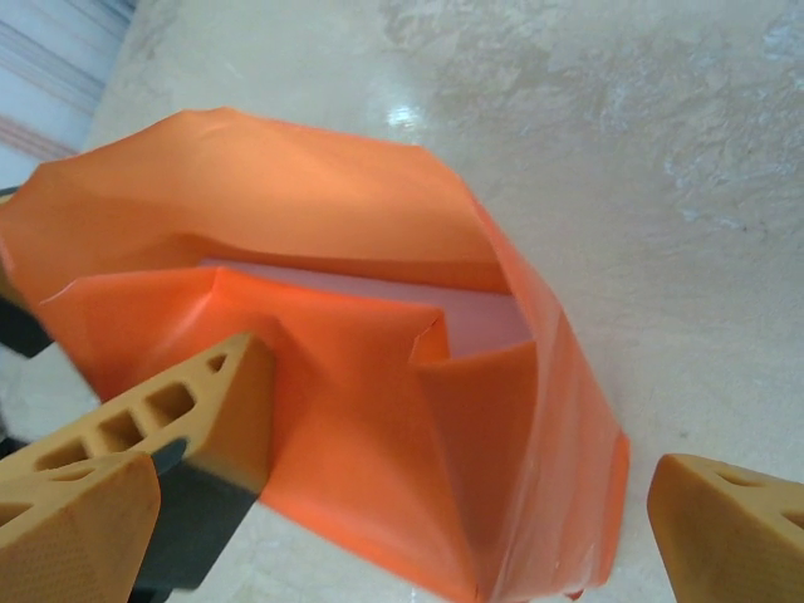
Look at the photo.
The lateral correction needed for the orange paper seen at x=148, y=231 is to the left.
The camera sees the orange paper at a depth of 153 mm.
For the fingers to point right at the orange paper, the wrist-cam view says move up.
